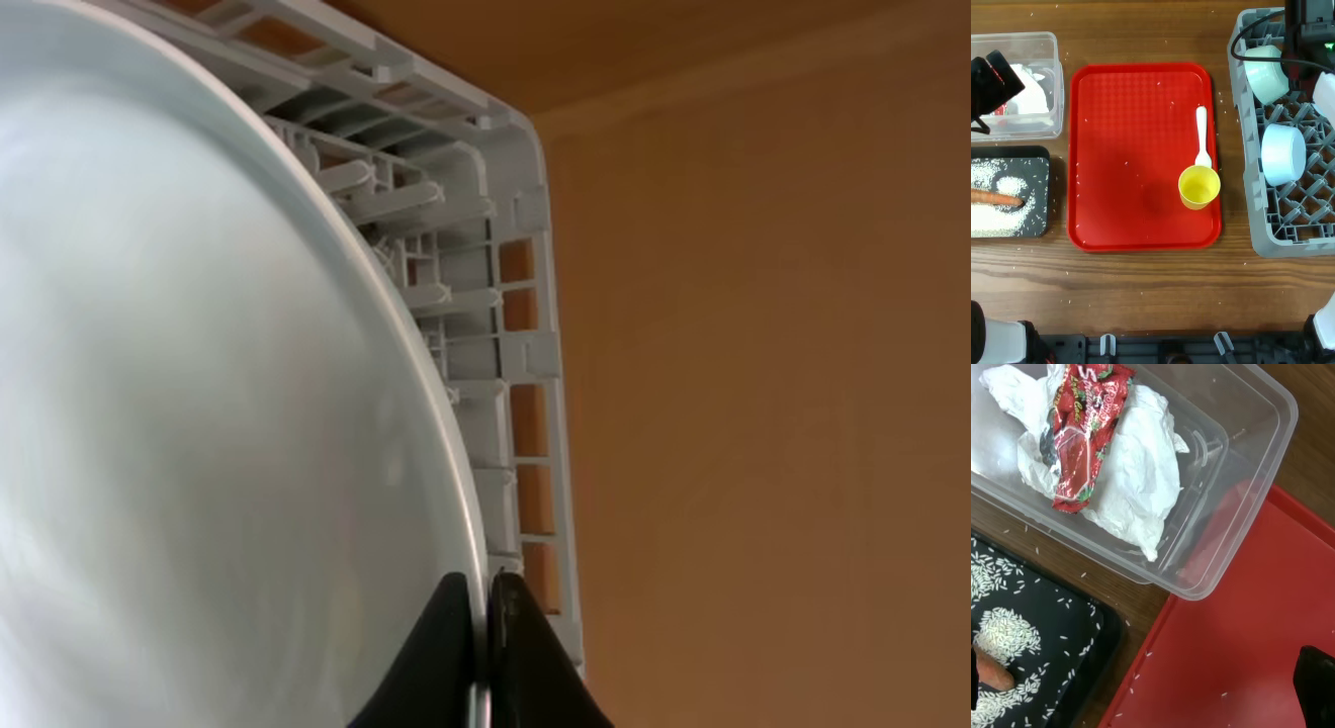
Query: Is the gap between the fingertips and the napkin located at (1137, 476) smaller than 100mm?
Result: no
